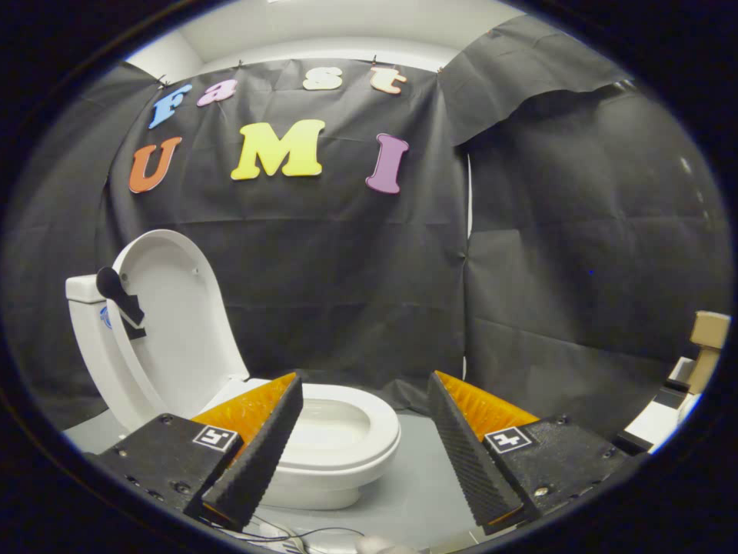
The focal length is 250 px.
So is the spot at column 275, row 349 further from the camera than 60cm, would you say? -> Yes.
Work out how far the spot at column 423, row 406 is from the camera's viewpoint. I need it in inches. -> Roughly 41.6in.
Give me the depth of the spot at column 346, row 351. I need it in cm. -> Roughly 109.5cm.
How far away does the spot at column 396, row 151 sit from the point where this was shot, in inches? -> Roughly 37.7in.
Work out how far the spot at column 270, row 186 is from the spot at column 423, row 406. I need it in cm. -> Roughly 136.1cm.
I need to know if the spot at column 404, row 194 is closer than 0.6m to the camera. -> No.
